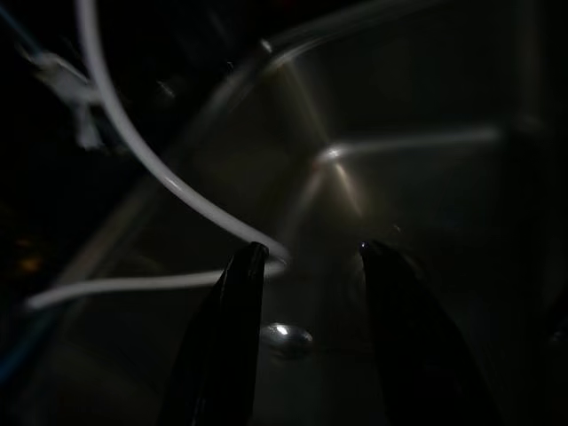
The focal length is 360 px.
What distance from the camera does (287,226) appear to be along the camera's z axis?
534mm

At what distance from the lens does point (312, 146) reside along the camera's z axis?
1.896ft

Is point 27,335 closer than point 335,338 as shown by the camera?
Yes

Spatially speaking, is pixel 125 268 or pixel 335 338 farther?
pixel 335 338

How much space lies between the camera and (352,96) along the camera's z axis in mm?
537

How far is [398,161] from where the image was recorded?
544 mm

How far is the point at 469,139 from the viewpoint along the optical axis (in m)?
0.507

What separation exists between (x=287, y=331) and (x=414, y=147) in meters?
0.324

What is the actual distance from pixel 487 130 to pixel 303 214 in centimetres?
28.2

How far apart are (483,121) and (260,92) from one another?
309mm

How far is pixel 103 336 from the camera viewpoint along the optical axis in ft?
1.003

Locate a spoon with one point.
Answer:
(286, 339)

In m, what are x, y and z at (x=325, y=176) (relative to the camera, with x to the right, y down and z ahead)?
(0.057, -0.050, 0.579)

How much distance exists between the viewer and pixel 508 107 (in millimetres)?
466

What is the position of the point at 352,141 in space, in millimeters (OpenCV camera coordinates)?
(100, -105, 575)

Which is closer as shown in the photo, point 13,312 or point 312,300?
point 13,312

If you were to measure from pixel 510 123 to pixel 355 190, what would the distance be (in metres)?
0.222

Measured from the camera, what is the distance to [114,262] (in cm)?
34.0
